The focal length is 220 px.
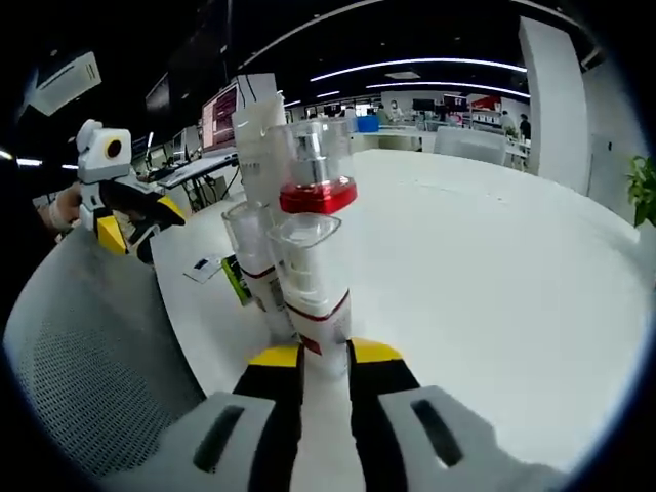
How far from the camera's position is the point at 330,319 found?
0.335 ft

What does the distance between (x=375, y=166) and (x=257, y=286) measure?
0.674 metres

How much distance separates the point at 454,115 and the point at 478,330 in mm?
4814

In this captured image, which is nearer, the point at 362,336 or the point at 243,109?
the point at 243,109

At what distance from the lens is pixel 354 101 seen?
15.387ft

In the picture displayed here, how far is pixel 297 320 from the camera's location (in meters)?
0.108

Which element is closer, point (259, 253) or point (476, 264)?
point (259, 253)

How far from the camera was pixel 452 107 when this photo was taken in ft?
10.511

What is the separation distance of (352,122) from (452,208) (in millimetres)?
2823

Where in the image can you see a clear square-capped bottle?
(311, 279)

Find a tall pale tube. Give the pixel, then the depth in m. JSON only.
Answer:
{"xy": [262, 132], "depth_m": 0.118}

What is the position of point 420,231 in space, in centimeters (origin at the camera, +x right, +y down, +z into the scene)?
(14.4, -2.1, 30.5)

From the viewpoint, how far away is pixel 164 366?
15.9 cm

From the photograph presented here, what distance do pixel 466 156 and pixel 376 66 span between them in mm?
4409

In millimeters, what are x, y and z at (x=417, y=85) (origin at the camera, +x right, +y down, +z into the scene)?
(2302, -3993, 3934)

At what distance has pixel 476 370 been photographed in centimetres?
11.8

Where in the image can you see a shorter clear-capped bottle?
(252,256)

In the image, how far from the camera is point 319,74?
13.058 feet

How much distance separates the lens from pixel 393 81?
409.7 centimetres

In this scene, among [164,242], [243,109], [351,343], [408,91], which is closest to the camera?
[351,343]
